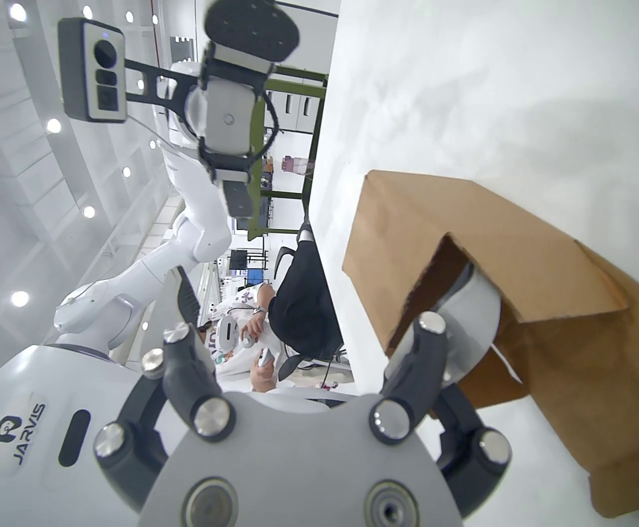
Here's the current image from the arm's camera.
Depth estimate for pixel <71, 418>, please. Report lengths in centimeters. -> 28.2
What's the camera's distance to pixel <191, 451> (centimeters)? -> 5.0
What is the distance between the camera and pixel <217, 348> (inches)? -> 39.2
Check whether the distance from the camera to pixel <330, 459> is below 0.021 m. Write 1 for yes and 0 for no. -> 0
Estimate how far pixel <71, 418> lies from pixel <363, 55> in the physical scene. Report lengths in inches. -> 25.3
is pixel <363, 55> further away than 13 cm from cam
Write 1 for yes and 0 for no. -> 1
